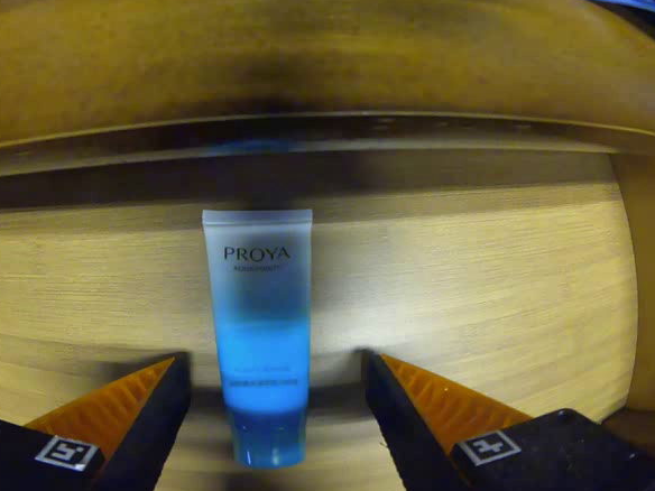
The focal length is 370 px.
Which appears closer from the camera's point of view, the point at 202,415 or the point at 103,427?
the point at 103,427

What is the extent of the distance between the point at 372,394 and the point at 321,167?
0.386 ft

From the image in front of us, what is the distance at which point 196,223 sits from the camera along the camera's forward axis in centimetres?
15.9

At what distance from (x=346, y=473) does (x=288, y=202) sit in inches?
6.42

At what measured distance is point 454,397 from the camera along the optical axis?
0.113 metres

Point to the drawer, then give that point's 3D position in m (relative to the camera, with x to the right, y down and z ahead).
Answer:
(1, 302), at (-0.178, 0.043, 0.143)

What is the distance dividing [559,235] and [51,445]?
24.2 centimetres

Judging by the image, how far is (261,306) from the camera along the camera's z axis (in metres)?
0.129

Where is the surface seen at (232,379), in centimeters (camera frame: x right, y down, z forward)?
(-3.5, 6.1, 13.2)

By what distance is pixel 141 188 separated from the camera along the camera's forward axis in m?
0.156

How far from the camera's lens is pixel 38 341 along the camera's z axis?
0.145m

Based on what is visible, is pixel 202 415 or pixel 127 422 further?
pixel 202 415

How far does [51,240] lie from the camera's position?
15.0cm

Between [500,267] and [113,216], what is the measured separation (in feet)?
0.636

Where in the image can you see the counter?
(224, 45)

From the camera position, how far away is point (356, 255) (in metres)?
0.166

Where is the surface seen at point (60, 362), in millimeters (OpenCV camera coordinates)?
(-135, 75, 145)

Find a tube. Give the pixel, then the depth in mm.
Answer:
[259,324], 130 mm

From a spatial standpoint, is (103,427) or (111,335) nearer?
(103,427)

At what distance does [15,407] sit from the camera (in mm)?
138
